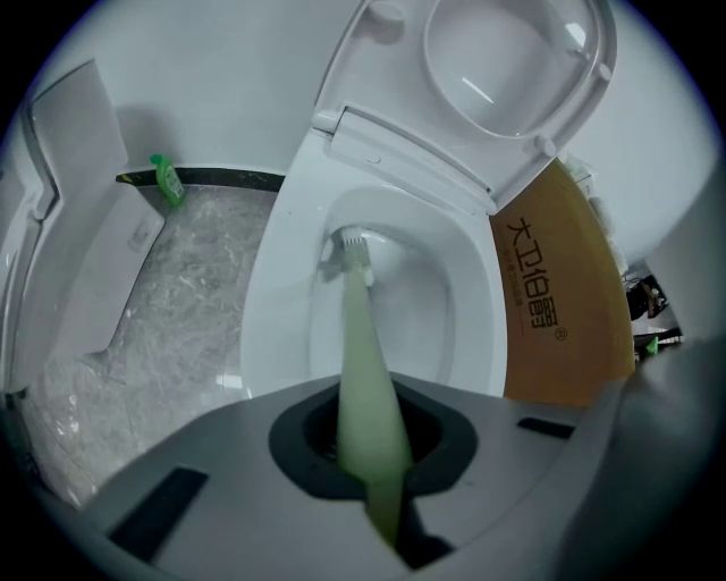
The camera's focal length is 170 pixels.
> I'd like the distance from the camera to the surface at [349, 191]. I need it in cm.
It's roughly 18.5 cm from the lens.
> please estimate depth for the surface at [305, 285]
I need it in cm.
The surface at [305, 285] sits about 13.5 cm away.
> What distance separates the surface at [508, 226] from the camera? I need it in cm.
43.4 cm, roughly.
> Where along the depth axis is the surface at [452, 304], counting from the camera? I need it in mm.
Close to 302 mm.
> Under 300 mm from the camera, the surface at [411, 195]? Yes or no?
yes
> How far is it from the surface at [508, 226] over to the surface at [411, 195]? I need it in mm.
I get 447 mm.
